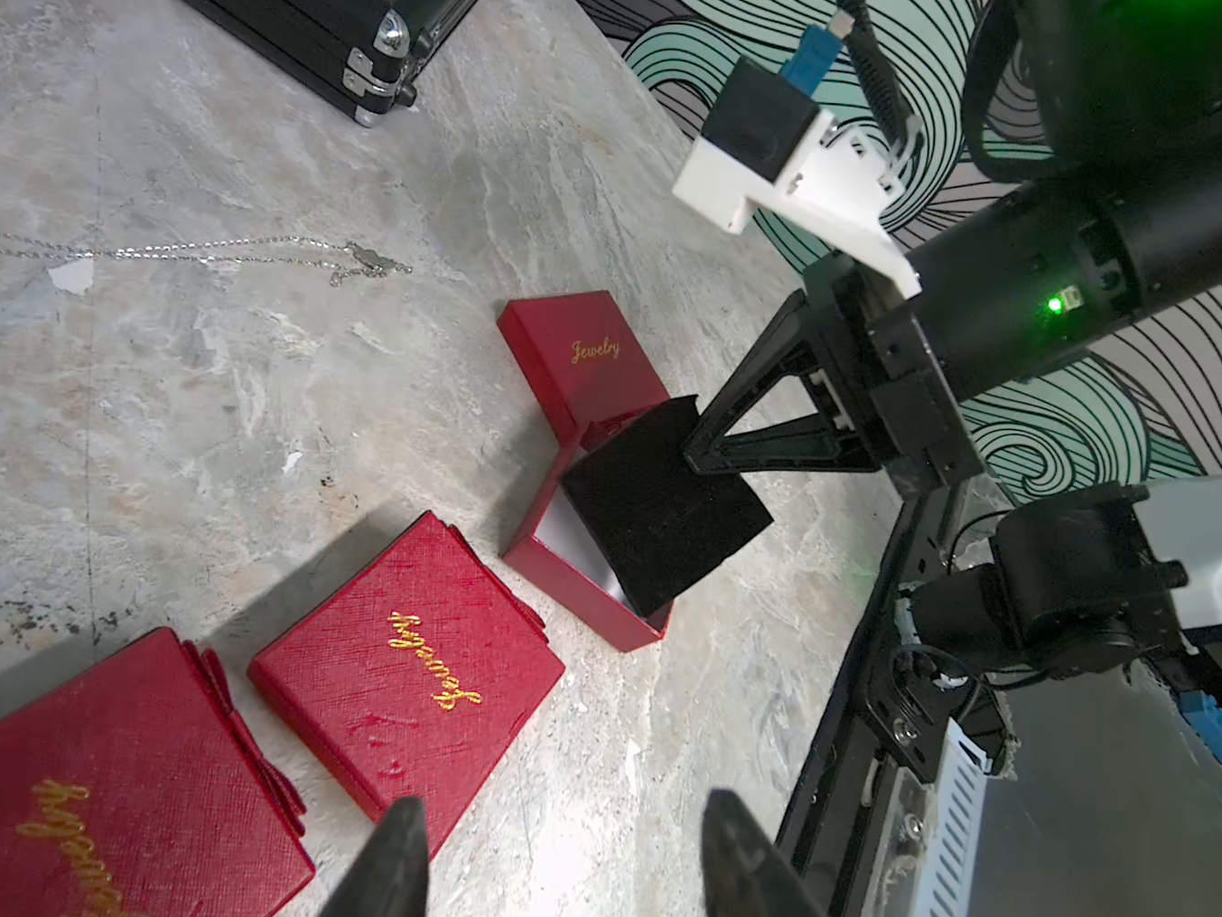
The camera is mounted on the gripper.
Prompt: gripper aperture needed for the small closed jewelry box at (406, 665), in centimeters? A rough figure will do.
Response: I'd put it at 9 cm.

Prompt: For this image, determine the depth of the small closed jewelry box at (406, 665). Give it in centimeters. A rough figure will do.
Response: That's 22 cm.

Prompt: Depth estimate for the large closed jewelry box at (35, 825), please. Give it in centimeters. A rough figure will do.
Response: Approximately 15 cm.

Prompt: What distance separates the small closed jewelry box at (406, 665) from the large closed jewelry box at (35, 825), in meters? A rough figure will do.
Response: Best guess: 0.10 m.

